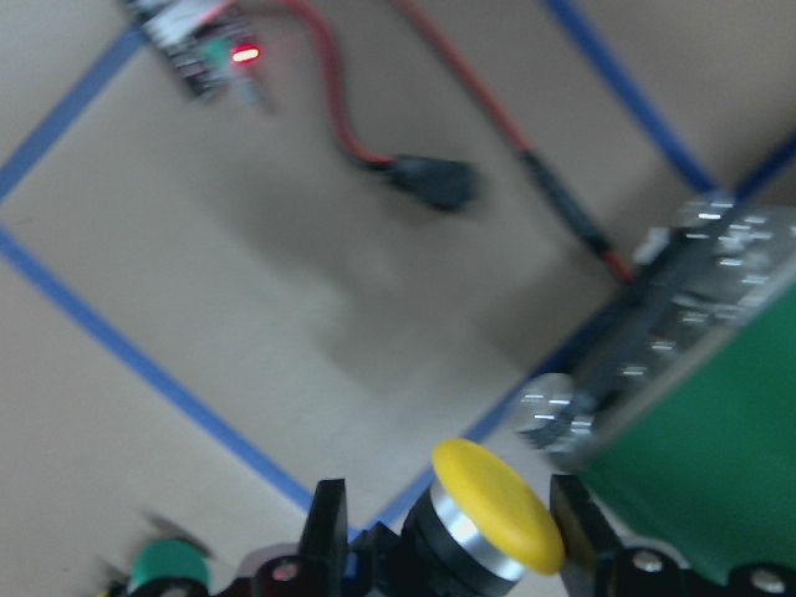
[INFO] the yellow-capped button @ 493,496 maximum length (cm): 4
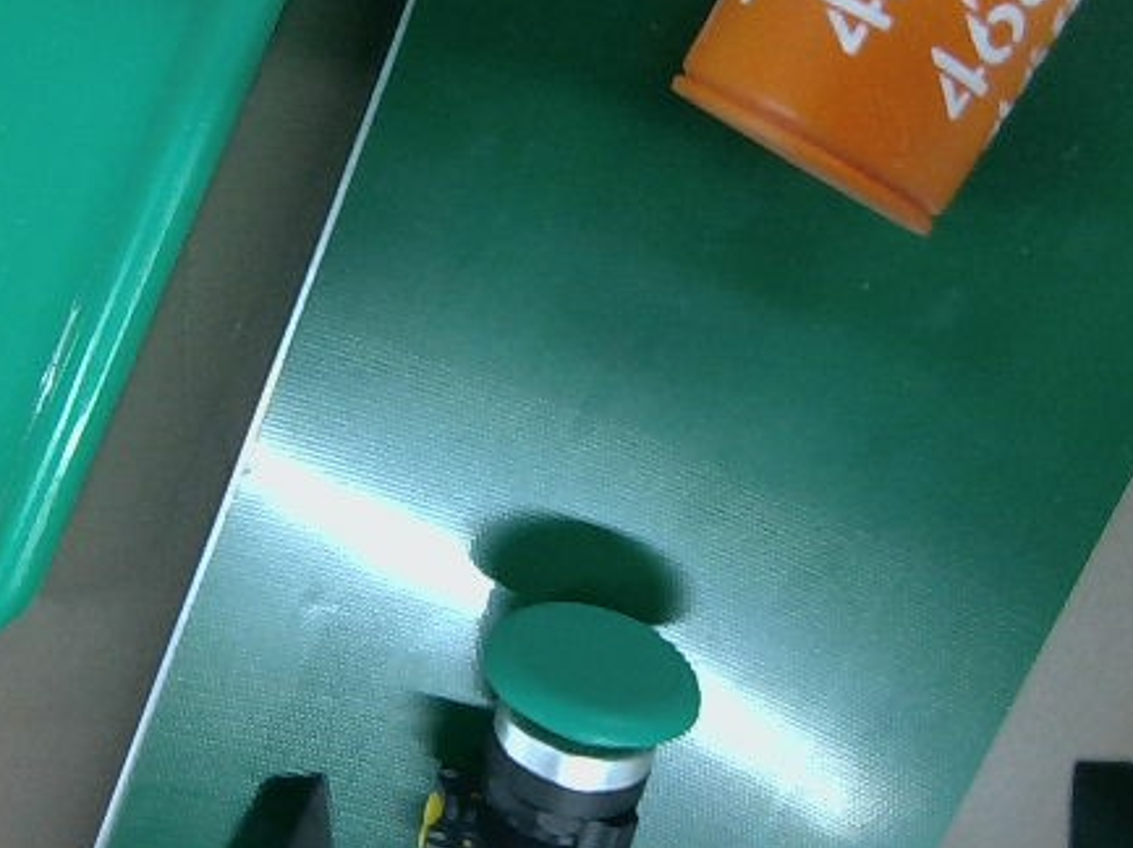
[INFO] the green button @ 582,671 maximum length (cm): 4
